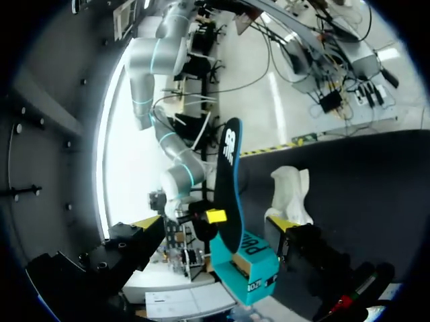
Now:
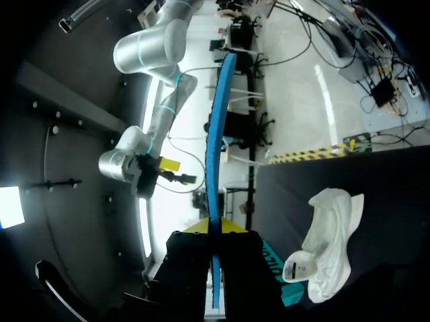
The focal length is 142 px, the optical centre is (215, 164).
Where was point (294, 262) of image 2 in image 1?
[269, 214]
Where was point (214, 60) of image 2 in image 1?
hidden
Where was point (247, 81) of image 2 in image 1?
[201, 86]
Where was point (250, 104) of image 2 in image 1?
[203, 108]
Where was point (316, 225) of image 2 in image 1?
[278, 190]
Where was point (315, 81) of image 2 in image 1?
[269, 90]
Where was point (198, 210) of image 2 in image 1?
[156, 211]
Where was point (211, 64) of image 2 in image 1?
hidden
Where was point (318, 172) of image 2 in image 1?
[273, 160]
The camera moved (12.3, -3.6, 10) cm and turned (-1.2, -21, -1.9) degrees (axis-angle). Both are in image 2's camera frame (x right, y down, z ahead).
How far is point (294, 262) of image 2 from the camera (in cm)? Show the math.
Match in image 1: (269, 214)
Lens distortion: too large to triangulate
Depth ~ 18.9 cm
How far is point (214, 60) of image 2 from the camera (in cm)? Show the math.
Match in image 1: hidden, so can't triangulate
Depth ~ 211.2 cm
